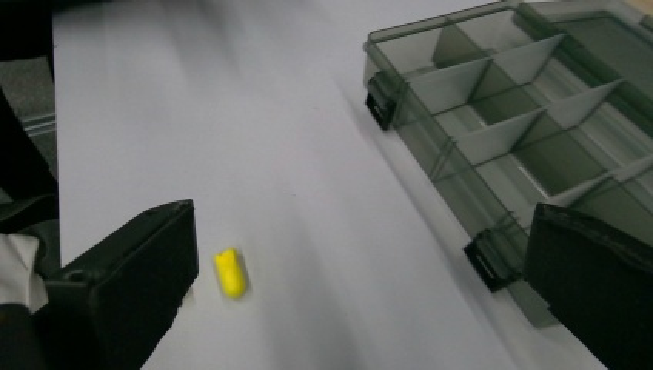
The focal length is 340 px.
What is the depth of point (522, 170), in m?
0.216
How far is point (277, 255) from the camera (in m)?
0.186
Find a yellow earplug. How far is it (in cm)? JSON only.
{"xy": [227, 265], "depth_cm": 17.2}
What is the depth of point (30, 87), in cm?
111.4
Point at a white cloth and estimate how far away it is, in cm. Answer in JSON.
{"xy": [20, 282], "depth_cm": 26.7}
